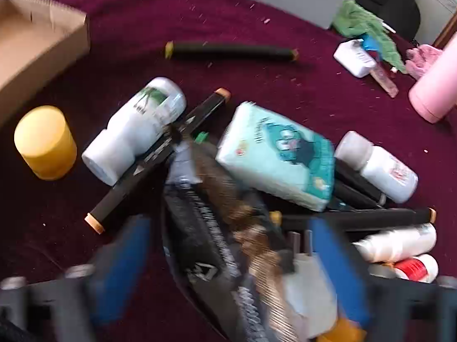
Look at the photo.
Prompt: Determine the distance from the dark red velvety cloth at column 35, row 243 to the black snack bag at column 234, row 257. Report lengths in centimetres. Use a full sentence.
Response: In the real scene, the dark red velvety cloth at column 35, row 243 and the black snack bag at column 234, row 257 are separated by 12.7 centimetres, point to point.

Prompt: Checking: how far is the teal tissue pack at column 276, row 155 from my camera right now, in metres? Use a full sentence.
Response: Looking through the camera, the teal tissue pack at column 276, row 155 is about 0.161 metres away.

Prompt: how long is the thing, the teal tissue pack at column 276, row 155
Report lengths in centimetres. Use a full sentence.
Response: Judging from the image, the teal tissue pack at column 276, row 155 is about 7.9 centimetres long.

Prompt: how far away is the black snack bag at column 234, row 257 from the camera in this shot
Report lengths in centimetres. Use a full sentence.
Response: The camera is separated from the black snack bag at column 234, row 257 by 10.7 centimetres.

